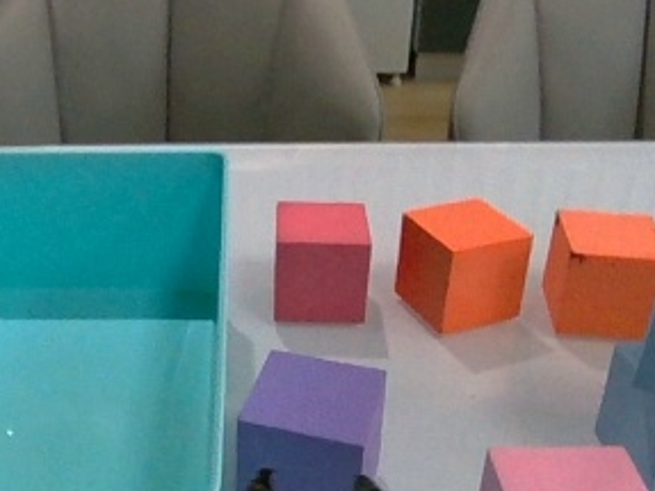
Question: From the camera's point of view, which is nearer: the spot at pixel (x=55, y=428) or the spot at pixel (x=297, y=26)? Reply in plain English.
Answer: Between the spot at pixel (x=55, y=428) and the spot at pixel (x=297, y=26), the one more in the foreground is the spot at pixel (x=55, y=428).

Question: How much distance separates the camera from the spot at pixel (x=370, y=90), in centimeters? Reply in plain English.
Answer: Seen from the camera, the spot at pixel (x=370, y=90) lies at a depth of 96.0 cm.

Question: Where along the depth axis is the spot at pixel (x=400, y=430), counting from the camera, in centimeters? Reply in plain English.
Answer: From where the picture was taken, the spot at pixel (x=400, y=430) is about 50.8 cm away.

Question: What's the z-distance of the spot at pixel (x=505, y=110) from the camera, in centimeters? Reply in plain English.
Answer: The camera's distance to the spot at pixel (x=505, y=110) comes out to 101.7 cm.

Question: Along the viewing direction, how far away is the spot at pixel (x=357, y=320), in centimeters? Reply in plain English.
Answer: Looking through the camera, the spot at pixel (x=357, y=320) is about 59.2 cm away.

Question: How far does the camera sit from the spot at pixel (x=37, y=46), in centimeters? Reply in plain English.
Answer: The spot at pixel (x=37, y=46) has a depth from the camera of 98.7 cm.

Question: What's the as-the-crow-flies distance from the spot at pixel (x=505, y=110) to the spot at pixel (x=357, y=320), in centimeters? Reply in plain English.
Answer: The estimated distance from the spot at pixel (x=357, y=320) to the spot at pixel (x=505, y=110) is 49.6 cm.

